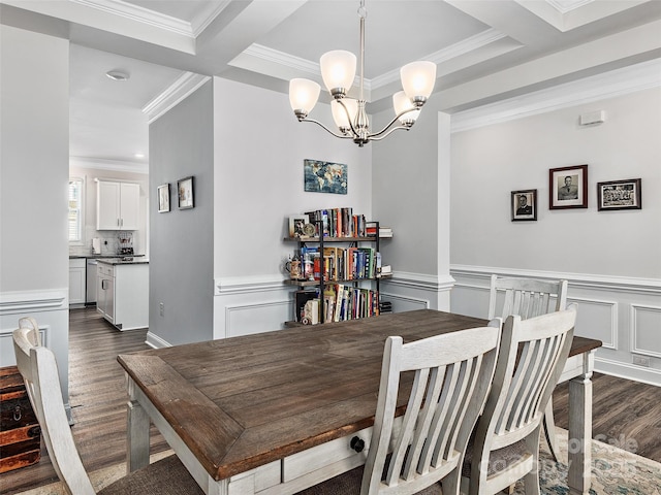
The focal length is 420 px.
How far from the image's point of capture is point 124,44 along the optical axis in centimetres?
267

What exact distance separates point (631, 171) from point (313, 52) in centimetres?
286

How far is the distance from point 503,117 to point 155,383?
4390 millimetres

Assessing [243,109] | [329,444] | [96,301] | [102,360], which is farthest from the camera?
[96,301]

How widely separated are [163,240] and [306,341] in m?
2.94

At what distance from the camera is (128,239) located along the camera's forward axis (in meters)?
8.19

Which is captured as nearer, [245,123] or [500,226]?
[245,123]

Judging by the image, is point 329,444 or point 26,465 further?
point 26,465

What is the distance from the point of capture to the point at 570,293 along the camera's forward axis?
3.96 m

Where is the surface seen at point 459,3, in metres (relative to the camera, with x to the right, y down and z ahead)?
(0.71, -1.35, 2.31)

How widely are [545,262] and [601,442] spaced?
6.75ft

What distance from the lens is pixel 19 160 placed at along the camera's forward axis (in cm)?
244

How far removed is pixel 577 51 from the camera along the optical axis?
2.77 metres

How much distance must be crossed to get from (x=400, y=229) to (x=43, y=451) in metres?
3.15

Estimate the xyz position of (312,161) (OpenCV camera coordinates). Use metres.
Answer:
(-0.17, -0.79, 3.84)

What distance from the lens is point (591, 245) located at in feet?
12.6

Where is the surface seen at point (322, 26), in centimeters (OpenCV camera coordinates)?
(-5, -149, 280)

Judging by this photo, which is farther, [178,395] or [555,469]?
[555,469]

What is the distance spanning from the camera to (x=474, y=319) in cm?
248

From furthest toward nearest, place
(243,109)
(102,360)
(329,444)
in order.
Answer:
(102,360)
(243,109)
(329,444)

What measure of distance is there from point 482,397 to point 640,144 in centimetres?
341

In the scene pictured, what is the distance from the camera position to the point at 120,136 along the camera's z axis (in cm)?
586

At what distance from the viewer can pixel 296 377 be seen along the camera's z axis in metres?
1.43
